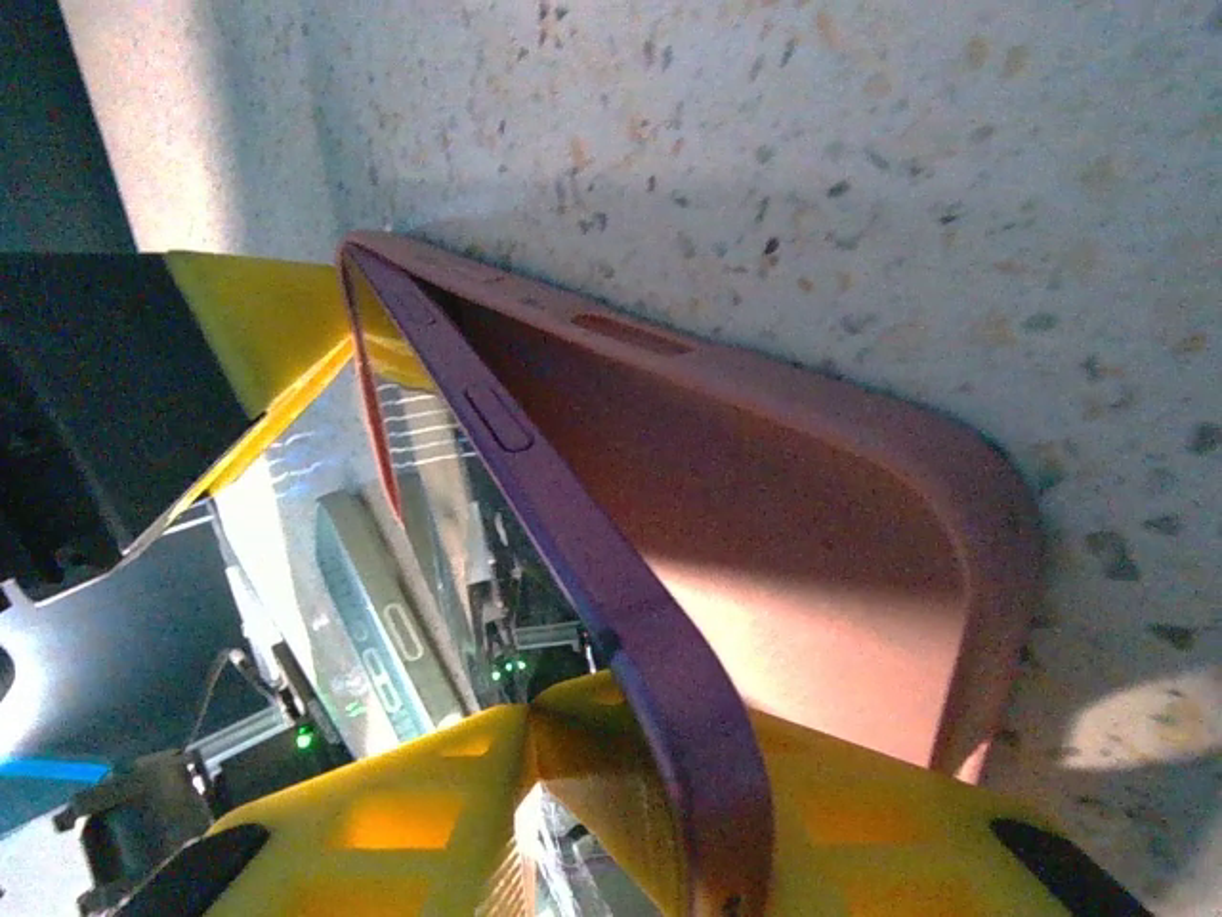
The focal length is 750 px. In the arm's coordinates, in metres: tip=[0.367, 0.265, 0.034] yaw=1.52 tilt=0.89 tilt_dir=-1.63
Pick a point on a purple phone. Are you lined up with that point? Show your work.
Purple phone: at (732, 831)
Going straight down, the gripper lands at: (624, 743)
Gap right in the image ≈ 0.028 m
Gap up in the image ≈ 0.021 m (measured parallel to the ground, though from here the point appears below the landing spot)
Image right, in the arm's axes = (cos(yaw), sin(yaw)) = (cos(1.52), sin(1.52)) = (0.051, 0.999)
Image up, in the arm's axes = (-sin(yaw), cos(yaw)) = (-0.999, 0.051)
Move = gap right * image right + gap up * image up = 0.028 * (0.051, 0.999) + 0.021 * (-0.999, 0.051) = (-0.020, 0.029) m
Target = tip + move = (0.367, 0.265) + (-0.020, 0.029) = (0.347, 0.294) m
Distance to move = sqrt((-0.020)^2 + 0.029^2) = 0.035 m
Lined up (within 0.02 m)? 0.035 >= 0.02, so no
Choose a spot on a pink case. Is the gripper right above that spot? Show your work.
Pink case: at (842, 533)
Going straight down, the gripper lands at: (624, 743)
Gap right in the image ≈ 0.014 m
Gap up in the image ≈ 0.029 m
Image right, in the arm's axes = (cos(yaw), sin(yaw)) = (cos(1.52), sin(1.52)) = (0.051, 0.999)
Image up, in the arm's axes = (-sin(yaw), cos(yaw)) = (-0.999, 0.051)
Move = gap right * image right + gap up * image up = 0.014 * (0.051, 0.999) + 0.029 * (-0.999, 0.051) = (-0.028, 0.015) m
Target = tip + move = (0.367, 0.265) + (-0.028, 0.015) = (0.339, 0.280) m
Distance to move = sqrt((-0.028)^2 + 0.015^2) = 0.032 m
Lined up (within 0.02 m)? 0.032 >= 0.02, so no
